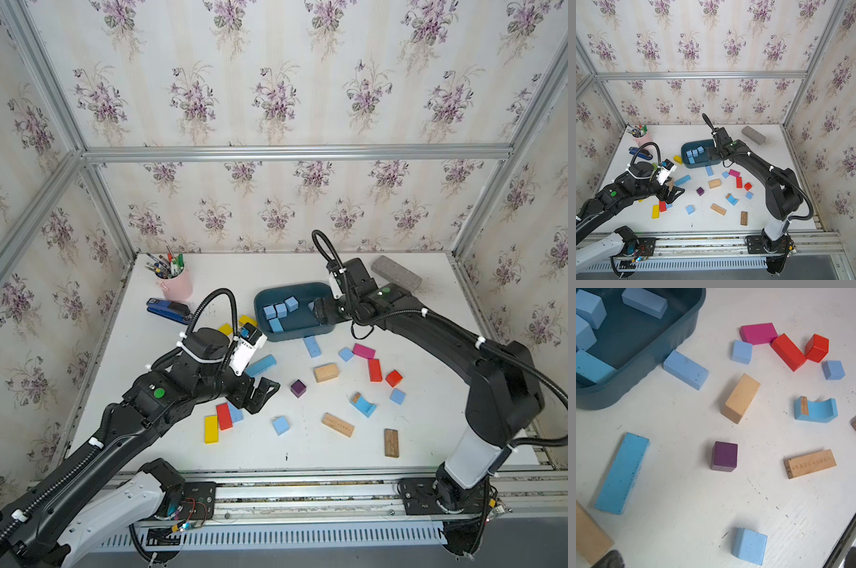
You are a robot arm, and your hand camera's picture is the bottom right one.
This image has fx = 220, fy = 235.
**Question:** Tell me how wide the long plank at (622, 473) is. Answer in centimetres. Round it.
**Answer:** around 3cm

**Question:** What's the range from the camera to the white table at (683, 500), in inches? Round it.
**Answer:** around 11in

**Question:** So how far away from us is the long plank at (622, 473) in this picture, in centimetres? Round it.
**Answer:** around 26cm

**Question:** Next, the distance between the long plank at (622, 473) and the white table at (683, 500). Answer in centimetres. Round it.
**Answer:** around 8cm

